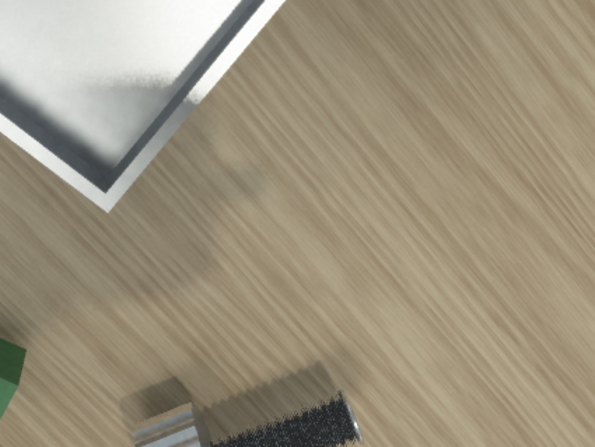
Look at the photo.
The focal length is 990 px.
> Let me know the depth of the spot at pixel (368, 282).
275 mm.
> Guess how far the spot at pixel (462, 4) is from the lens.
257 mm.
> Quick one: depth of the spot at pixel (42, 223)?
254 mm.
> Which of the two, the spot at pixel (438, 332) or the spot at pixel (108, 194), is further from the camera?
The spot at pixel (438, 332).
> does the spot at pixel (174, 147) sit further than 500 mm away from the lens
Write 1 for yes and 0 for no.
0
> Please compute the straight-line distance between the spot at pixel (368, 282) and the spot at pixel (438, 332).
26 mm.
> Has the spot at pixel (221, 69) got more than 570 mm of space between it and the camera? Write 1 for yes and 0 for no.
0
